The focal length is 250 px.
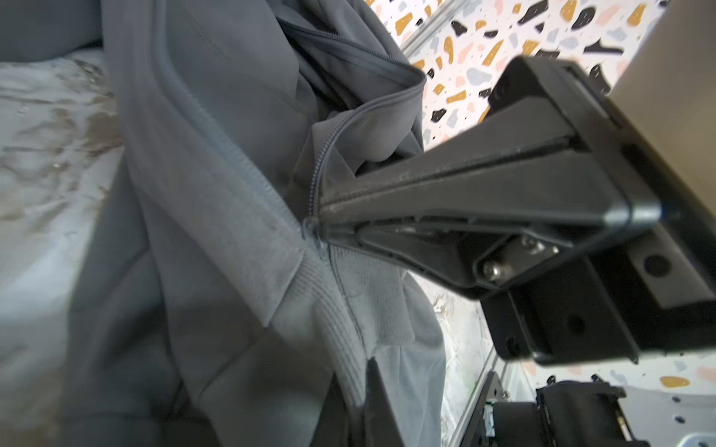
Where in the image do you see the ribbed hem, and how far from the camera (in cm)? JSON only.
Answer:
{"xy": [310, 289], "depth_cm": 7.9}

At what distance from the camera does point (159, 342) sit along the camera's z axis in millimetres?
116

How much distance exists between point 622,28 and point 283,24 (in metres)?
0.68

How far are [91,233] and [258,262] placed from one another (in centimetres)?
10.5

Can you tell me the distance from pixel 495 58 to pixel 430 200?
745mm

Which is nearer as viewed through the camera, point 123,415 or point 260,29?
point 123,415

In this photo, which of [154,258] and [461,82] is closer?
[154,258]

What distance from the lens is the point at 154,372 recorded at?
0.358 feet

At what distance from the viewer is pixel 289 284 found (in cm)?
8.0

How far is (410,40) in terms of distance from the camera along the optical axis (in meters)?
0.70

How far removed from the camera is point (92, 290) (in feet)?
0.36

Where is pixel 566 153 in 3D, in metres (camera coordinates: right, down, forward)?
(0.059, -0.022, 0.070)

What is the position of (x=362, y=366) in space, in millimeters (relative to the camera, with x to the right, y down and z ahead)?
(3, 38, 77)

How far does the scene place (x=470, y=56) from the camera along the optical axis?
2.105 ft

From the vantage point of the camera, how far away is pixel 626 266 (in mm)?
73

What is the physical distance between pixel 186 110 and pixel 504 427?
44.2cm

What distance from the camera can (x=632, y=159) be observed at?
0.07 meters

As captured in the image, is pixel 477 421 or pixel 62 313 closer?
pixel 62 313
